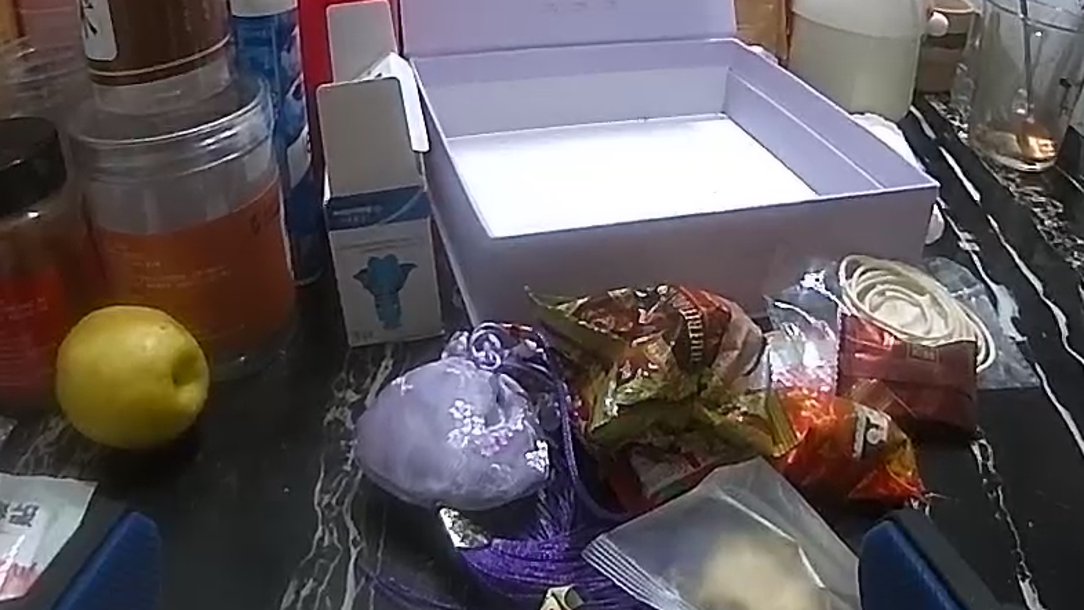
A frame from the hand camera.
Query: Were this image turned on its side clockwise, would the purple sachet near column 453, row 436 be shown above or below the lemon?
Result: below
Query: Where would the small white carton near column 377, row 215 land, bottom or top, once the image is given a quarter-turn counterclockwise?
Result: bottom
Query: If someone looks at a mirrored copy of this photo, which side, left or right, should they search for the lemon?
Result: right
